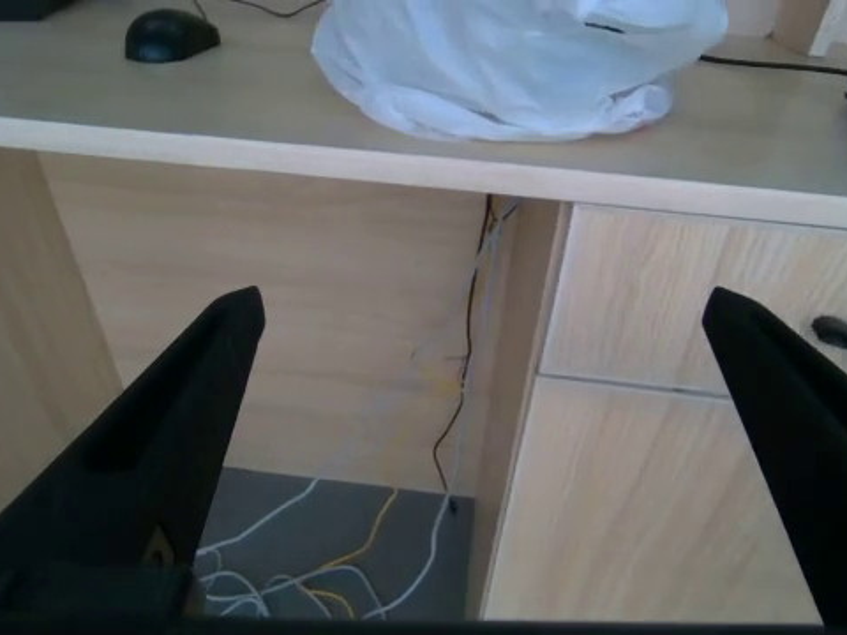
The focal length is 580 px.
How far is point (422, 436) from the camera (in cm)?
111.4
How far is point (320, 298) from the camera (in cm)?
95.0
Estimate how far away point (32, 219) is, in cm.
87.2
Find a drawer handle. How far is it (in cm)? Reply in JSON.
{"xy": [837, 334], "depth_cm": 35.3}
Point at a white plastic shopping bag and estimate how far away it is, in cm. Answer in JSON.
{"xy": [459, 69], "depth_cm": 31.2}
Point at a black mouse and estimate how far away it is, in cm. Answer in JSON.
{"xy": [170, 36], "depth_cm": 44.4}
